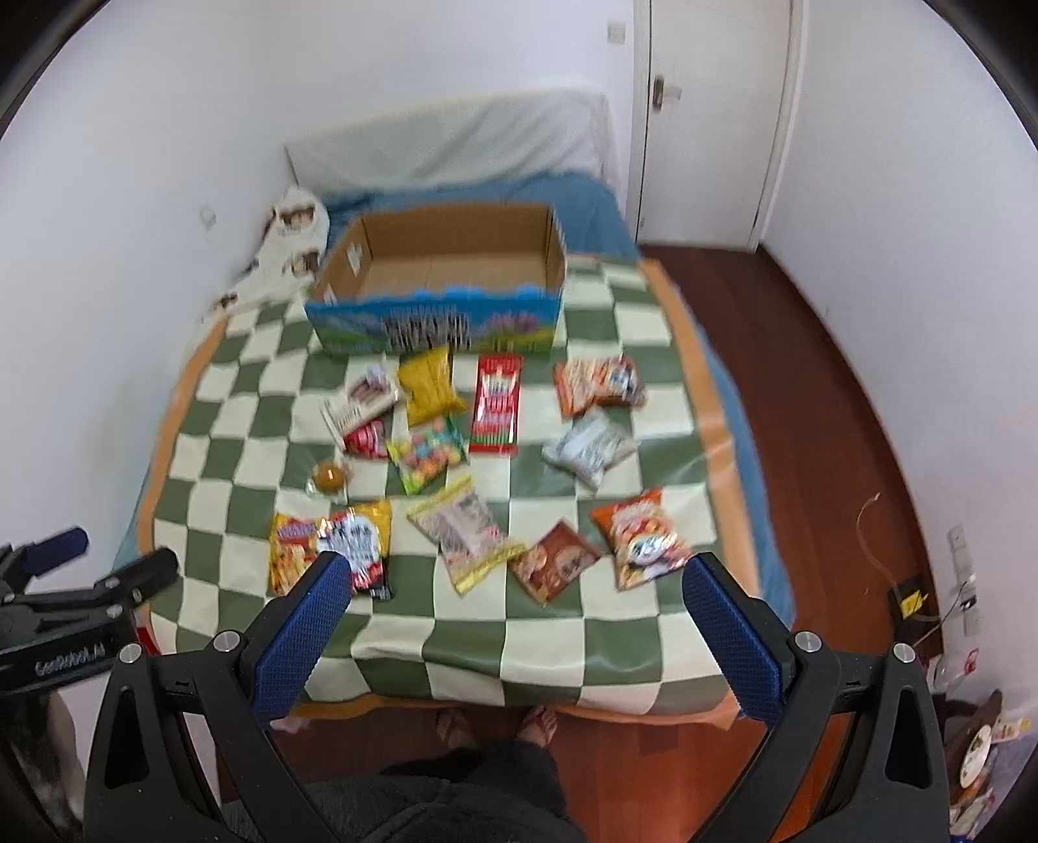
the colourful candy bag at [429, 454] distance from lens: 48.4 centimeters
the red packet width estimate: 5.8 centimeters
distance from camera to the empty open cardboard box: 66.4 centimeters
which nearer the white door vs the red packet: The red packet
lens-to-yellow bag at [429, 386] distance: 51.0 centimeters
